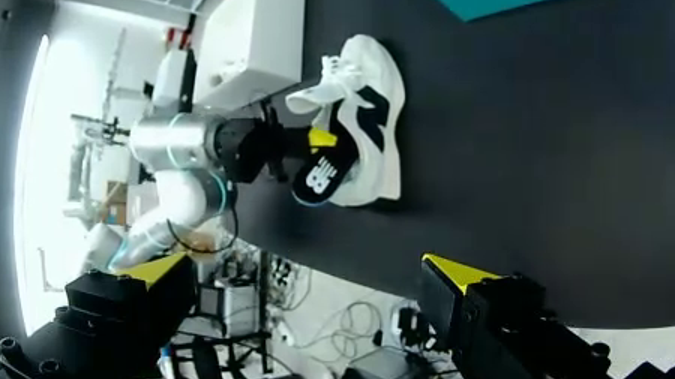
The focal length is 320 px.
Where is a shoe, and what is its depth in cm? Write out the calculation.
Location: (360, 80)
Endpoints: (329, 57), (392, 197)
Size in pixels = sqrt((392 - 329)**2 + (197 - 57)**2) = 154 px
Actual size ~ 24.8 cm
Depth = focal length * actual size / size in pixels = 320 * 24.8 / 154 = 51.5 cm
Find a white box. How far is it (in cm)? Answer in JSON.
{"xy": [251, 42], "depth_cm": 64.6}
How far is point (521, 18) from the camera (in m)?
0.332
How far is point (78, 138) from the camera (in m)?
1.439
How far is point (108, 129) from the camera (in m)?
1.584
